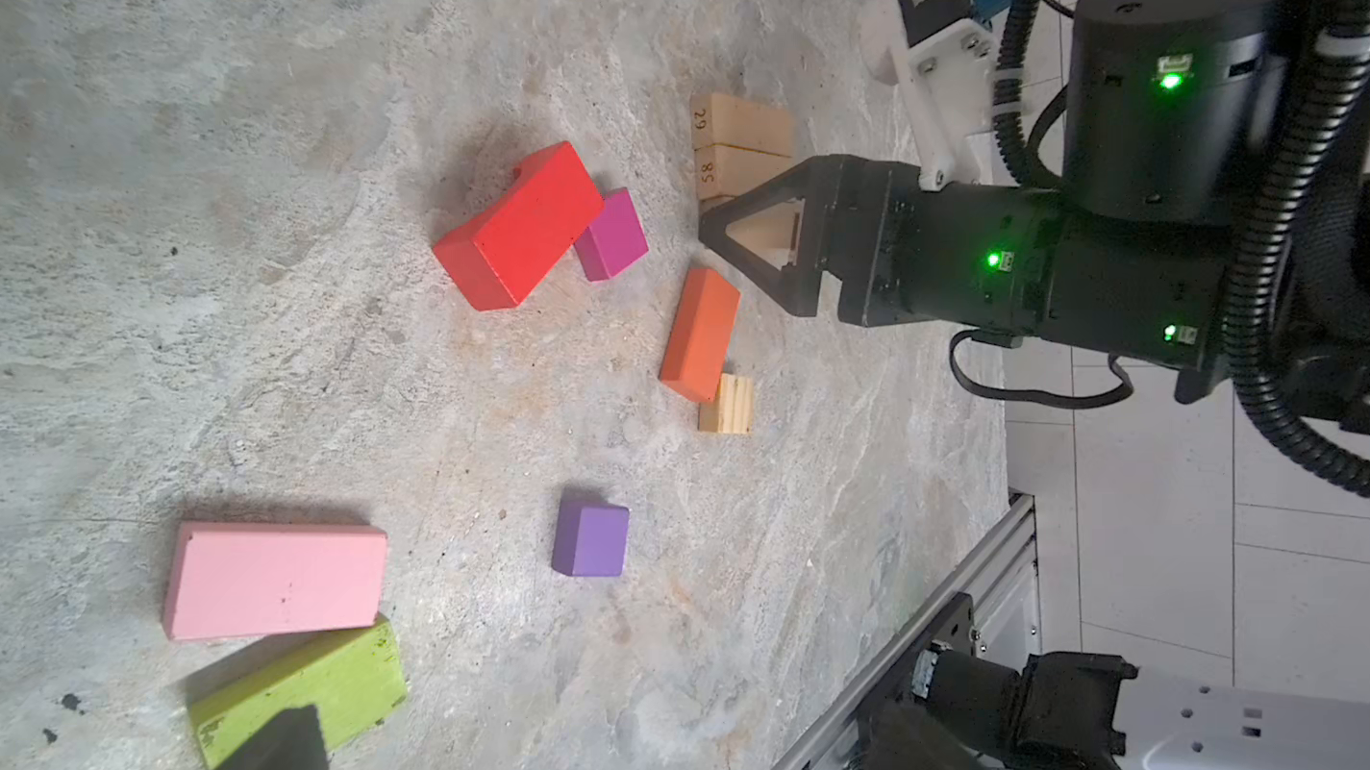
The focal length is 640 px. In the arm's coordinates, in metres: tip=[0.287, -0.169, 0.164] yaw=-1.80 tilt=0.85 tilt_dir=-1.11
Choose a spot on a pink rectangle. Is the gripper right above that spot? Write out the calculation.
Pink rectangle: at (256, 579)
Where the gripper would land: (289, 562)
Gap right in the image ≈ -0.008 m
Gap up in the image ≈ -0.004 m
Image right, in the arm's axes = (cos(yaw), sin(yaw)) = (cos(-1.80), sin(-1.80)) = (-0.227, -0.974)
Image up, in the arm's axes = (-sin(yaw), cos(yaw)) = (0.974, -0.227)
Move = gap right · image right + gap up · image up = -0.008 · (-0.227, -0.974) + (-0.004) · (0.974, -0.227) = (-0.002, 0.009) m
New position = tip + move = (0.287, -0.169) + (-0.002, 0.009) = (0.285, -0.160) m
Length of the move = √((-0.002)² + 0.009²) = 0.009 m
Lined up (within 0.02 m)? 0.009 < 0.02, so yes
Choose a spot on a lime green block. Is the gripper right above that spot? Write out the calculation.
Lime green block: at (338, 675)
Where the gripper would land: (289, 562)
Gap right in the image ≈ 0.017 m
Gap up in the image ≈ -0.037 m
Image right, in the arm's axes = (cos(yaw), sin(yaw)) = (cos(-1.80), sin(-1.80)) = (-0.227, -0.974)
Image up, in the arm's axes = (-sin(yaw), cos(yaw)) = (0.974, -0.227)
Move = gap right · image right + gap up · image up = 0.017 · (-0.227, -0.974) + (-0.037) · (0.974, -0.227) = (-0.040, -0.008) m
New position = tip + move = (0.287, -0.169) + (-0.040, -0.008) = (0.247, -0.177) m
Length of the move = √((-0.040)² + (-0.008)²) = 0.041 m
Lined up (within 0.02 m)? 0.041 ≥ 0.02, so no
